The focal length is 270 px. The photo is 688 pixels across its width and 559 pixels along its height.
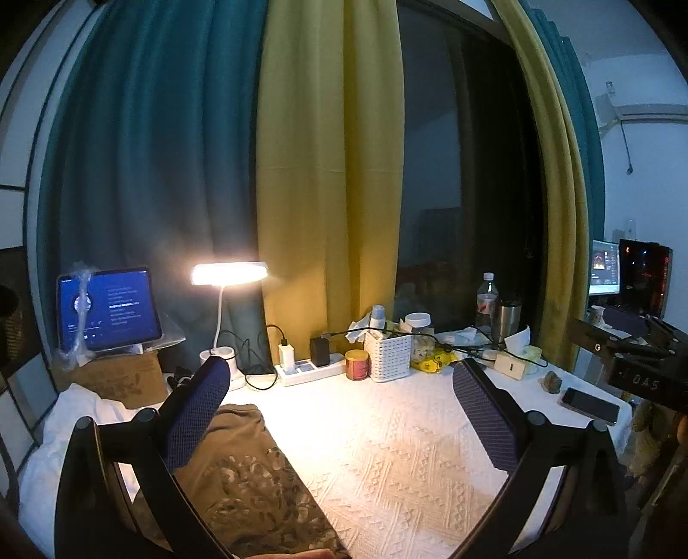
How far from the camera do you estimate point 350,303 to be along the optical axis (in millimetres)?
702

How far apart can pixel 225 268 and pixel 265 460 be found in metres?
0.32

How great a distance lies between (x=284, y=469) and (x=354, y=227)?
53.3 cm

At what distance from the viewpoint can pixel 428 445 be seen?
1.245 ft

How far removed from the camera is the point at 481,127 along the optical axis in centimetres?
95.0

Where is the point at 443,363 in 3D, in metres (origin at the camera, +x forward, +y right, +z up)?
(0.621, 0.258, -0.201)

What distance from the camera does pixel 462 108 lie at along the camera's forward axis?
3.220 ft

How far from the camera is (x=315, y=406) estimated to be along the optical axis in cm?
50.9

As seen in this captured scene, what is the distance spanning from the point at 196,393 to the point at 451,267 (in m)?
1.10

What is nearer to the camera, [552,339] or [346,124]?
[346,124]

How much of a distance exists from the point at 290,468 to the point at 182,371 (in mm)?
398

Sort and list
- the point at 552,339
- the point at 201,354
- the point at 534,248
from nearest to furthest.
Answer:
the point at 201,354, the point at 552,339, the point at 534,248

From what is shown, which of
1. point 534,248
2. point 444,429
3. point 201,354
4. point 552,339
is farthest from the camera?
point 534,248

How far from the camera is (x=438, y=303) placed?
3.297 feet

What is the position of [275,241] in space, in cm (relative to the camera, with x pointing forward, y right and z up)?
(56.0, -14.6, 9.4)

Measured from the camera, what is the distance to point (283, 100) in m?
0.47

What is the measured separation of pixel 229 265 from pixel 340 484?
0.40 m

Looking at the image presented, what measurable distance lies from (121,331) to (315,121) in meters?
0.58

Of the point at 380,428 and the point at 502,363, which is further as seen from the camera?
the point at 502,363

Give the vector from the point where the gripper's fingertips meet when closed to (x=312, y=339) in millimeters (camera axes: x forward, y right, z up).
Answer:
(513, -73, -101)

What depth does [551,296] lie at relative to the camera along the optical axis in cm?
69.6

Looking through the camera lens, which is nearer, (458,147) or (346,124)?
(346,124)

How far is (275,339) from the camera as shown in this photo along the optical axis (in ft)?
2.05

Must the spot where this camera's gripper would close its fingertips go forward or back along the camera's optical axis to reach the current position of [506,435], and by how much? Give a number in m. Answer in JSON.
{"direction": "back", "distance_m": 0.071}

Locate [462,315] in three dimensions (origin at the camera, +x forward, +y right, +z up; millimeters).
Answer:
(980, 485, -126)

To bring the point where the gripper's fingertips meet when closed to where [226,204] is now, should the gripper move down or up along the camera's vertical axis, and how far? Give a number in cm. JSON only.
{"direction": "up", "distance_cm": 20.1}

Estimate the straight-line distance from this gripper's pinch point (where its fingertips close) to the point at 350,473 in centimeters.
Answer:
32.7
